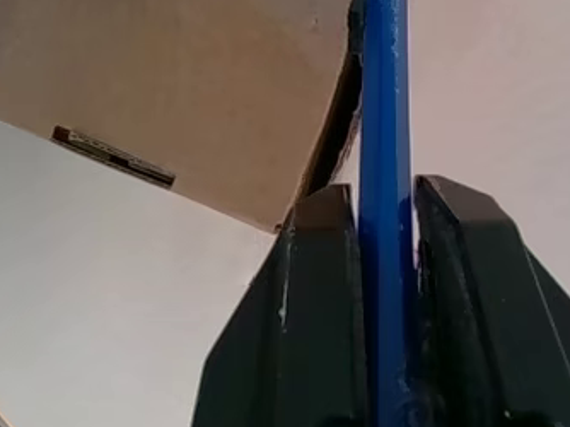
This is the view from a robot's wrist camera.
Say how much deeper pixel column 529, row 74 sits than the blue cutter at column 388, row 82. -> 4.2 inches
